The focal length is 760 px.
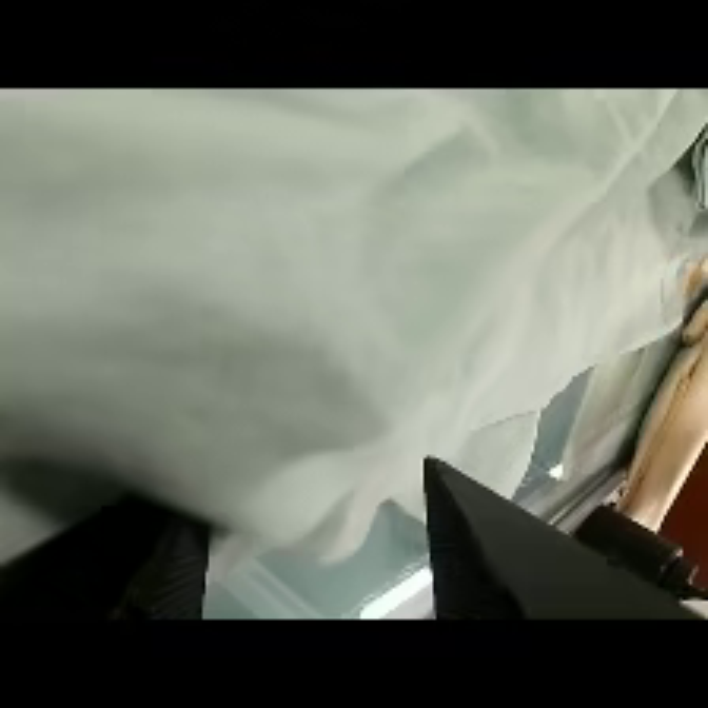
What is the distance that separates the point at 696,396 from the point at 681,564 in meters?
0.148

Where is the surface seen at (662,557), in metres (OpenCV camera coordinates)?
(0.254, 0.147, 0.582)

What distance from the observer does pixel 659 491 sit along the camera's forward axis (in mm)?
678

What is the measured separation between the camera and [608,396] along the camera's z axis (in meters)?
0.548

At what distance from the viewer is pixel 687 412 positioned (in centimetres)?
65.5

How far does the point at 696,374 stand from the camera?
64.6cm

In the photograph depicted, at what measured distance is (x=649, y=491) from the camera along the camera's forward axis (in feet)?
2.223

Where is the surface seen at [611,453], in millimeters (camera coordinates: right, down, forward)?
(236, 73, 636)

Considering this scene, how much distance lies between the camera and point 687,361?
0.647m

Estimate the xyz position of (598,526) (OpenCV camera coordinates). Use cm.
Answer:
(21.6, 12.9, 61.0)

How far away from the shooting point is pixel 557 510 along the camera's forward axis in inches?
22.89

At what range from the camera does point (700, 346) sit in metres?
0.645

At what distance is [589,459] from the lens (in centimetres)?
58.5
